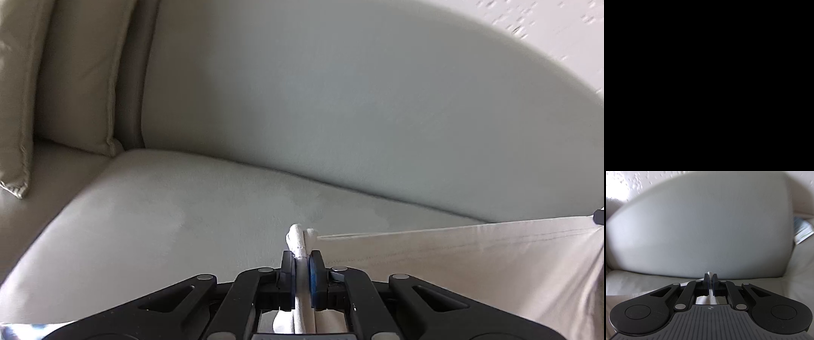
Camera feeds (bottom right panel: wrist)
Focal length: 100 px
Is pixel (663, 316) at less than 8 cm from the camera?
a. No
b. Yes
b
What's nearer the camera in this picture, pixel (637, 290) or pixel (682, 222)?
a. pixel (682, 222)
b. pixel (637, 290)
a
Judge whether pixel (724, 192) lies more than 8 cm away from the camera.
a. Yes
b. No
a
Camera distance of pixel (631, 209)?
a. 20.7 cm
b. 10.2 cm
a
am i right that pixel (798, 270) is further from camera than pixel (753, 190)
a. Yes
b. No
a
